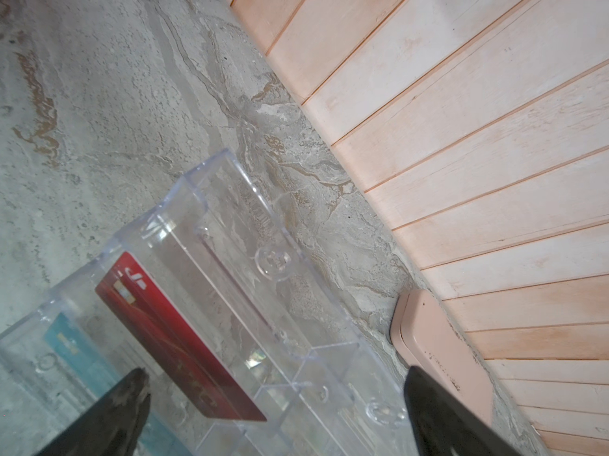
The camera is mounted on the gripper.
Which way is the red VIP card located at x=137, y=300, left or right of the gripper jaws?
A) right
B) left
B
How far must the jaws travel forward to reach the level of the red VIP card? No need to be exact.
0.02 m
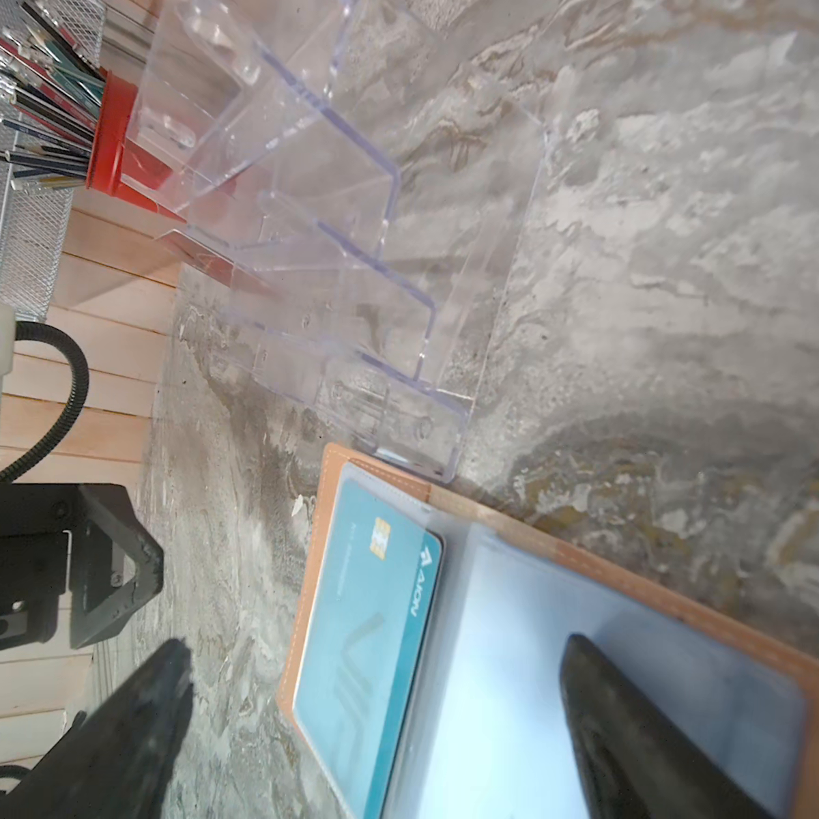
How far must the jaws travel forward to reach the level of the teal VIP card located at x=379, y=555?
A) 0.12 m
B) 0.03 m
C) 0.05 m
C
